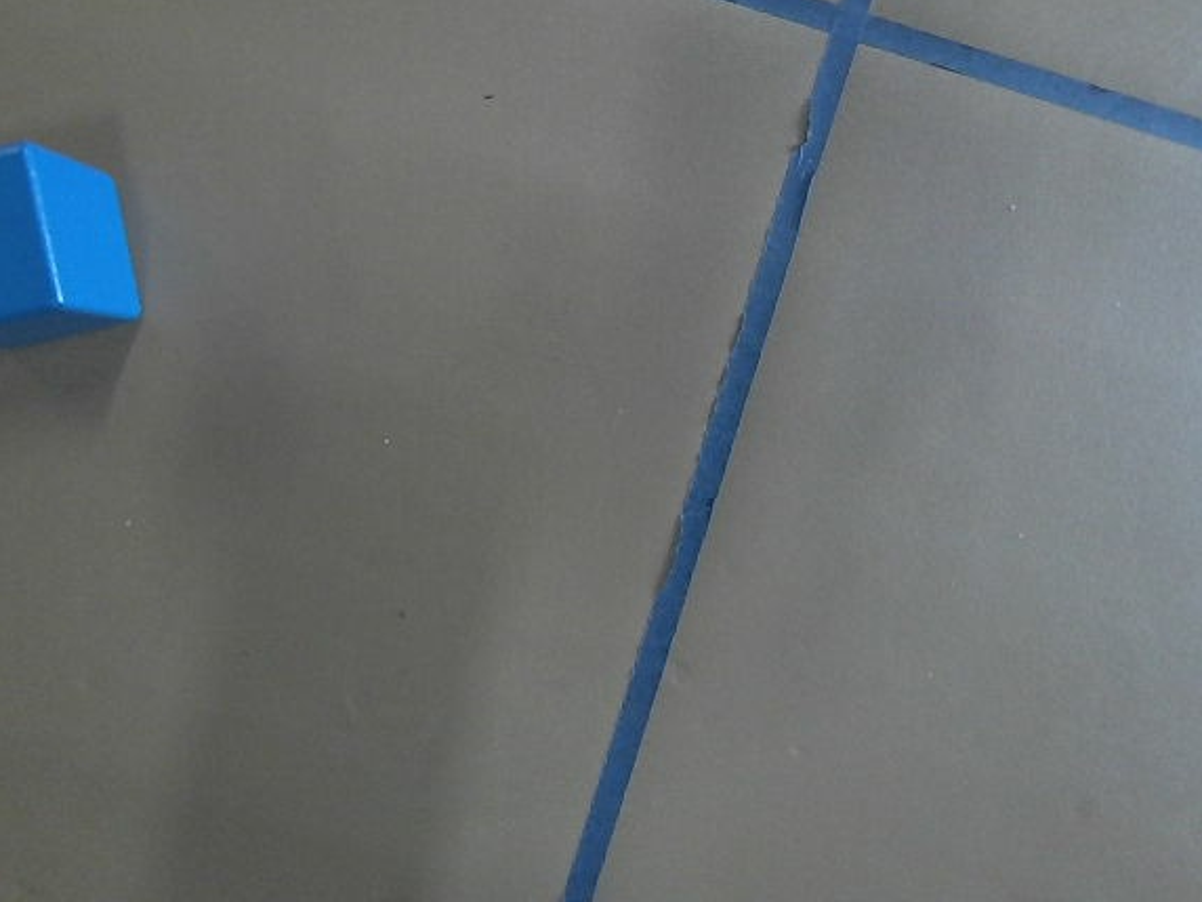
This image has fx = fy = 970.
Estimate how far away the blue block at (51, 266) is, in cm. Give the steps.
Actual size ≈ 5.8 cm
Endpoints: (51, 150), (51, 337)
Size in pixels = 337 - 150 = 187 px
Distance = focal length * actual size / size in pixels = 970 * 5.8 / 187 = 30.1 cm
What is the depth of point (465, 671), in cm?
32.9
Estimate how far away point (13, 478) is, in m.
0.325
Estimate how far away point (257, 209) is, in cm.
32.5
